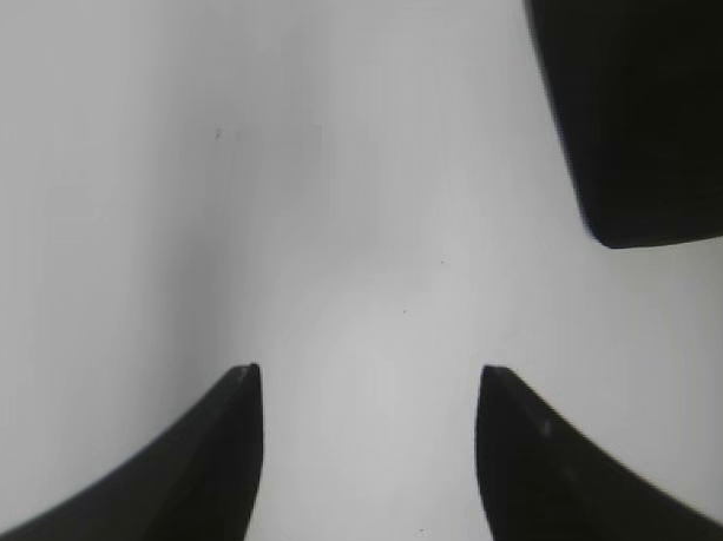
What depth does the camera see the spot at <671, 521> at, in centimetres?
About 6.9cm from the camera.
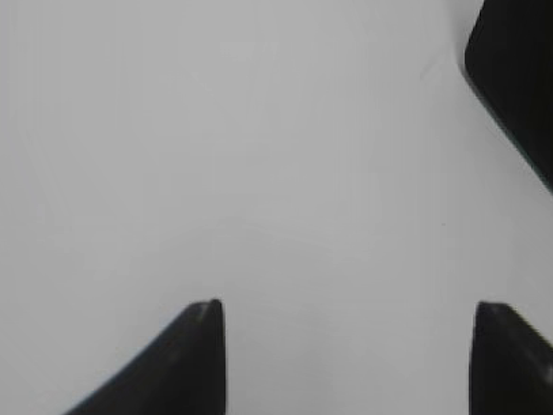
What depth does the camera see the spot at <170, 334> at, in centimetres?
About 10.6cm from the camera.
